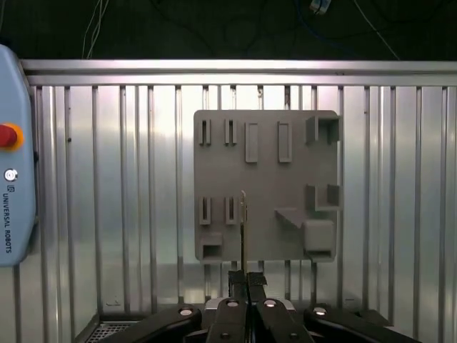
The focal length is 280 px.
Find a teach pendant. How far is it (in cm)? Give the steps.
Pixel: (14, 158)
Edges: (18, 60), (18, 264)
Apparent span = 264 - 60 = 204 px
True span ≈ 27.5 cm
Depth = focal length · true span / apparent span = 280 · 27.5 / 204 = 37.7 cm
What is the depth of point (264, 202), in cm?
40.9
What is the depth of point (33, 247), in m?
0.408
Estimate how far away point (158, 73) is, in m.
0.413
